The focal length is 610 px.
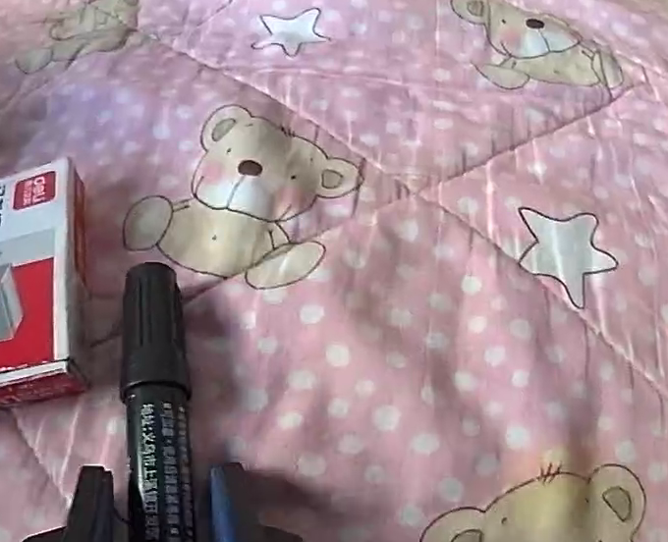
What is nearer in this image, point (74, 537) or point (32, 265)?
point (74, 537)

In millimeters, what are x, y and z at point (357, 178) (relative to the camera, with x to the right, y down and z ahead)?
(7, -26, 171)

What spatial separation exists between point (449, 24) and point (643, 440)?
160 mm

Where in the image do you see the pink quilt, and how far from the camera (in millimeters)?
(554, 120), 185 millimeters

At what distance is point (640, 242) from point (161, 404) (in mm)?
135

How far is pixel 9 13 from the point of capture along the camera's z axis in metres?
0.247

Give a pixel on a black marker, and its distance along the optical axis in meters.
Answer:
(155, 365), 0.124 meters

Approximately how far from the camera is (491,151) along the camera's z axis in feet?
0.580

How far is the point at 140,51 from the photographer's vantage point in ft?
0.700

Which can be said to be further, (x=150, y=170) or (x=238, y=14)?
(x=238, y=14)

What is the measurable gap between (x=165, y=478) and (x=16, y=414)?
4.8cm

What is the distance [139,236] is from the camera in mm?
161

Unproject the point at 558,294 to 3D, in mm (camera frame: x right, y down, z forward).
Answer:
(58, 5, 148)

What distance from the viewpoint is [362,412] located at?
13.1 cm

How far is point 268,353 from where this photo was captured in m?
0.139

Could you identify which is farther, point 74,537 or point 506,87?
point 506,87

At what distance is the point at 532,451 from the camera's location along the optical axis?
12.5 centimetres

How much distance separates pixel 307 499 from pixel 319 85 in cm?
13.2

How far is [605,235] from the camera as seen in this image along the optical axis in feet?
0.522
